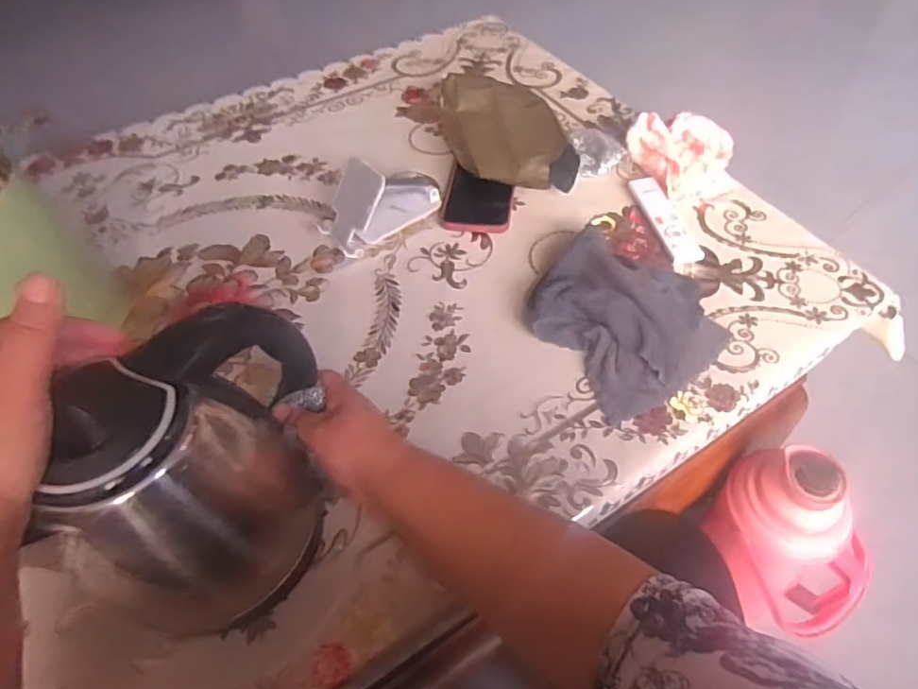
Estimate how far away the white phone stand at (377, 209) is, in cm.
65.1
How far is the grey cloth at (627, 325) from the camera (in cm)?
57.2
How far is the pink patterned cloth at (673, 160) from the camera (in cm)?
71.4
